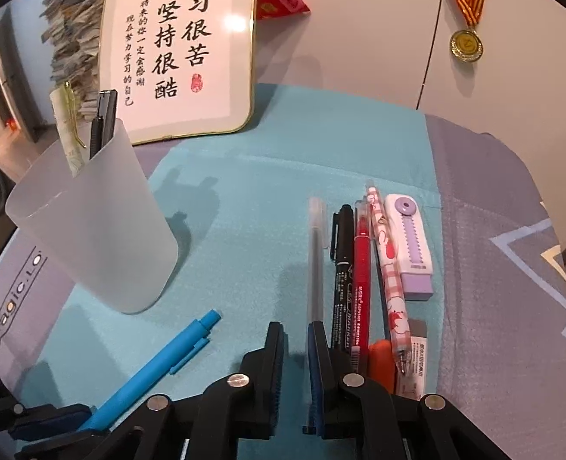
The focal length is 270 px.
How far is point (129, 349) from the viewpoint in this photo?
125 millimetres

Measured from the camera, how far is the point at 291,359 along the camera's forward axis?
122mm

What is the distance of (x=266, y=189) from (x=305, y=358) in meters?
0.125

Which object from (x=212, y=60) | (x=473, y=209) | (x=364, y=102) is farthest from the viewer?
(x=364, y=102)

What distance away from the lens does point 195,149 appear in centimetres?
24.2

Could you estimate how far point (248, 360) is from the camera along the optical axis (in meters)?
0.085

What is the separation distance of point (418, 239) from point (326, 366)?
0.350 ft

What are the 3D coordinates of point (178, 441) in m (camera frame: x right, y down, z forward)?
(-0.031, 0.058, 0.053)

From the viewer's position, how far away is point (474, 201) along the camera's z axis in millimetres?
189

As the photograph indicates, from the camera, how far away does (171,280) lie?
15.5 cm

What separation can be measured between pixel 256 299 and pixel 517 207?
25.7 centimetres

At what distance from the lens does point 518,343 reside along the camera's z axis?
110 mm

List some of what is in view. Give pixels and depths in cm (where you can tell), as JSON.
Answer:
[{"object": "purple correction tape", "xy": [411, 247], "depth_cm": 14.6}, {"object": "framed calligraphy board", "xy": [183, 48], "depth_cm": 21.3}, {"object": "black marker", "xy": [342, 277], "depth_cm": 14.2}, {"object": "clear pen", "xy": [315, 259]}, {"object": "pink patterned pen", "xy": [390, 277], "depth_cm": 13.3}, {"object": "eraser", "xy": [418, 363], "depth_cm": 10.6}]

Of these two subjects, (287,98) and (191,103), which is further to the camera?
(287,98)

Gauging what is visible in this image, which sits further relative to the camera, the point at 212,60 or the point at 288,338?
the point at 212,60

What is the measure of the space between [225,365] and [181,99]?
0.812 feet

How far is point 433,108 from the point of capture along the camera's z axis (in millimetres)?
417

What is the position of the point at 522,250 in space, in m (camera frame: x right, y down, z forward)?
(0.200, 0.009, 0.155)
